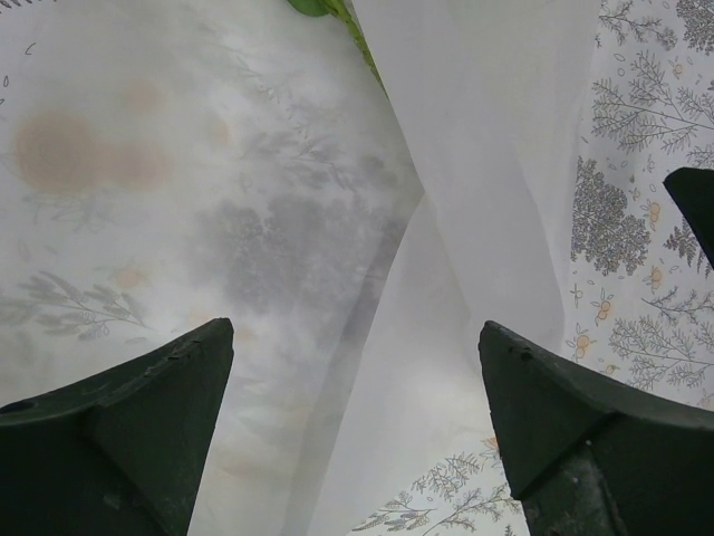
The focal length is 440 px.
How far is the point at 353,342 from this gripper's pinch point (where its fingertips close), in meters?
0.160

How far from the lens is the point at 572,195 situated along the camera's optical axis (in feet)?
1.139

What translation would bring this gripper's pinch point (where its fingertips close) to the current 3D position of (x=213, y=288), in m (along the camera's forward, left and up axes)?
(0.126, 0.090, 0.009)

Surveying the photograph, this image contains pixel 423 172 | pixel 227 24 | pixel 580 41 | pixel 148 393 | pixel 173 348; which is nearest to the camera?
pixel 148 393

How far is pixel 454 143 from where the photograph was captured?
1.011 ft

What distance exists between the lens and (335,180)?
0.290 m

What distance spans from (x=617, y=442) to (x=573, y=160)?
0.326 meters

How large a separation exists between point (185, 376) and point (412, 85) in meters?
0.256

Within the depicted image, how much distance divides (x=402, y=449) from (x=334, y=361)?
91mm

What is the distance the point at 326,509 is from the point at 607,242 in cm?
31.0

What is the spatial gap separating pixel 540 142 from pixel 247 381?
0.911ft

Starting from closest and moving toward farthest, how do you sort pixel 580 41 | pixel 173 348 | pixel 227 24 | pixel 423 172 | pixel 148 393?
pixel 148 393, pixel 173 348, pixel 227 24, pixel 423 172, pixel 580 41

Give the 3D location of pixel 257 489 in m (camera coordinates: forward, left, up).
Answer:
(0.299, 0.070, -0.151)

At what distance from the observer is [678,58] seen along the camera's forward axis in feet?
1.194

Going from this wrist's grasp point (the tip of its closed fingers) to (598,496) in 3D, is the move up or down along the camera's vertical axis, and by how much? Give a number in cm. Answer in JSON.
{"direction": "down", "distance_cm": 1.9}

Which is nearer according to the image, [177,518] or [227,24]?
[177,518]

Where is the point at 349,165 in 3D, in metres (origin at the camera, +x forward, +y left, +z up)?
(0.292, 0.006, 0.071)

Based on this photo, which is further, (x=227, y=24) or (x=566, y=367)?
(x=227, y=24)

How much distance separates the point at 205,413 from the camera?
124 mm

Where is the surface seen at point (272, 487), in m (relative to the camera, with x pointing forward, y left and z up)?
(0.302, 0.060, -0.151)

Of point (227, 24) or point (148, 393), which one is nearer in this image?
point (148, 393)

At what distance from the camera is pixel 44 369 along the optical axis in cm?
25.3

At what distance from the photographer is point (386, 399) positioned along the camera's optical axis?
0.320m

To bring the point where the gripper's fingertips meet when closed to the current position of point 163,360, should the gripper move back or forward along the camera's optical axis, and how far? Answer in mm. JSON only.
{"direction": "back", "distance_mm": 47}

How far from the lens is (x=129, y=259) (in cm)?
26.0

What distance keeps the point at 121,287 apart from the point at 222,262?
0.199 feet

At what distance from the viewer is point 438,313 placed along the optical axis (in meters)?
0.324
